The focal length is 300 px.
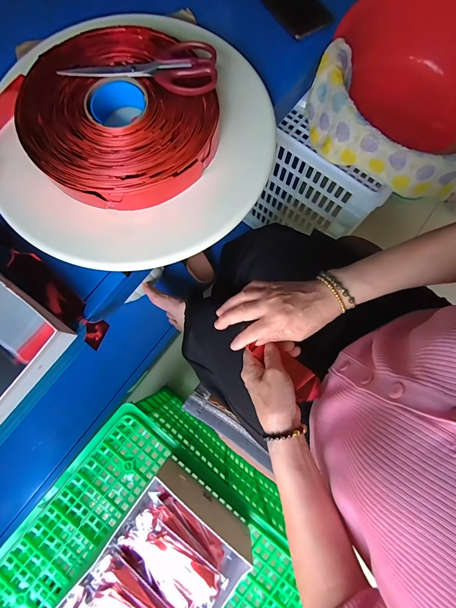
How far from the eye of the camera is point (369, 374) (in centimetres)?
29.3

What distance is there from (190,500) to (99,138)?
21.33 inches

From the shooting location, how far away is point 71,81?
0.39 meters

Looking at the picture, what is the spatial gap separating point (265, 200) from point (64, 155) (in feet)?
1.83

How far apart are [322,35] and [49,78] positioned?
426mm

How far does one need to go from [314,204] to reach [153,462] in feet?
2.14

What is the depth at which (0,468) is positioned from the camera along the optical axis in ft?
2.61

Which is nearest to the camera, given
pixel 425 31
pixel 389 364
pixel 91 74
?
pixel 389 364

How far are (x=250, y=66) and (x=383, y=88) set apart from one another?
1.045 feet

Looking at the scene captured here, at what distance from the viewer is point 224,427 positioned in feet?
1.65

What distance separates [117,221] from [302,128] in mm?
438

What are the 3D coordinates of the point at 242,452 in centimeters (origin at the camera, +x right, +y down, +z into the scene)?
(2.5, 25.2, 50.3)

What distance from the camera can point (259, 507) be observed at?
65.4 centimetres

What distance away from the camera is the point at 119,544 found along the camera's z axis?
1.566 ft

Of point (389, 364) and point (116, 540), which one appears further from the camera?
point (116, 540)

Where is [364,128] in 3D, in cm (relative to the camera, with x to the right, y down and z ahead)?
(21.0, -26.9, 45.5)

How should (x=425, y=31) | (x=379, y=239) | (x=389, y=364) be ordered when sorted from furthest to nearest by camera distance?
(x=379, y=239), (x=425, y=31), (x=389, y=364)

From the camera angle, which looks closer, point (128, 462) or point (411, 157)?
point (411, 157)

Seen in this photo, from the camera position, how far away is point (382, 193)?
1.841 feet

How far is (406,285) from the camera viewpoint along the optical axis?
0.34 metres

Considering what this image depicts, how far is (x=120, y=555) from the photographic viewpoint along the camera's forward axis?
467 mm

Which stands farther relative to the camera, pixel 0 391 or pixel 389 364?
pixel 0 391

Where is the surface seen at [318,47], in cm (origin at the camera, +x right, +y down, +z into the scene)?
(14.8, -42.2, 48.6)
